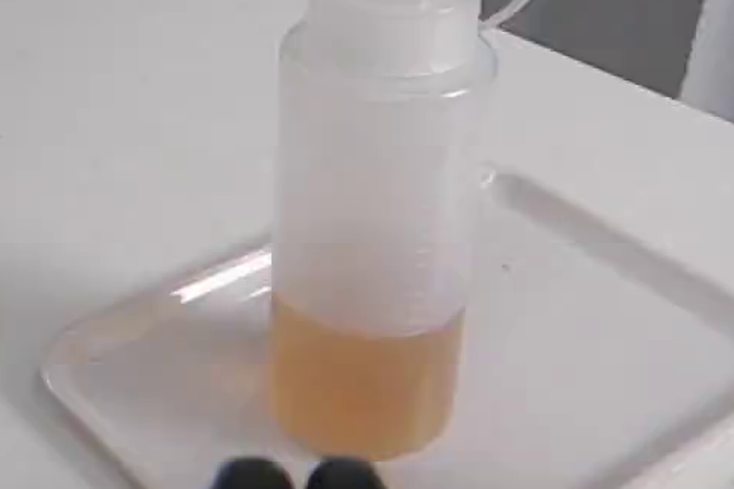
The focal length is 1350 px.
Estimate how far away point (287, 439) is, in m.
0.497
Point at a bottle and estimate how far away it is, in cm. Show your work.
Location: (387, 50)
Opposite edges: (281, 82), (480, 128)
Span in pixels = sqrt((480 - 281)^2 + (128 - 82)^2) = 204 px
True span: about 6.5 cm
Distance = focal length * true span / span in pixels = 1350 * 6.5 / 204 = 43.0 cm
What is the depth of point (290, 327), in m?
0.468
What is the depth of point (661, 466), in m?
0.490
